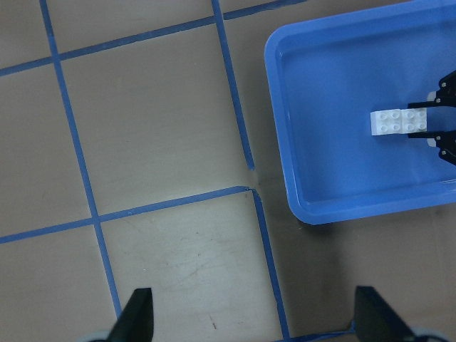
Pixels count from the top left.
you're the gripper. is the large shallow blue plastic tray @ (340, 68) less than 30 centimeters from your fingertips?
Nope
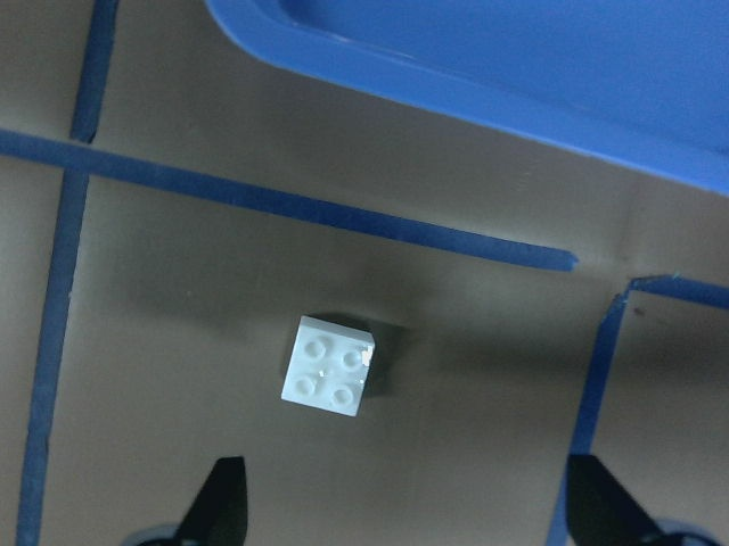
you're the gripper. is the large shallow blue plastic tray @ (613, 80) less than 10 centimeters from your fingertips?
Nope
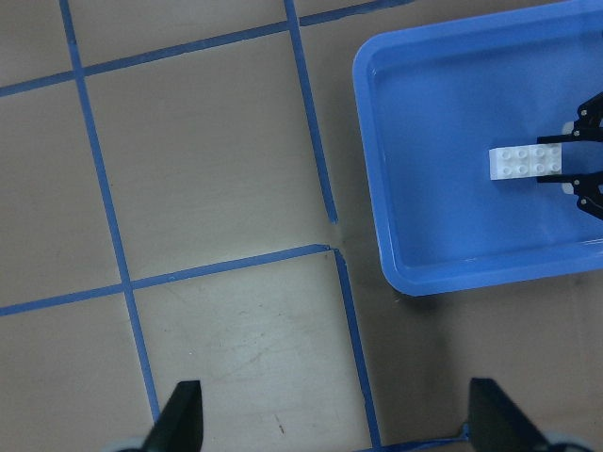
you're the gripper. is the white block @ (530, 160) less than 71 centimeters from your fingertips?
Yep
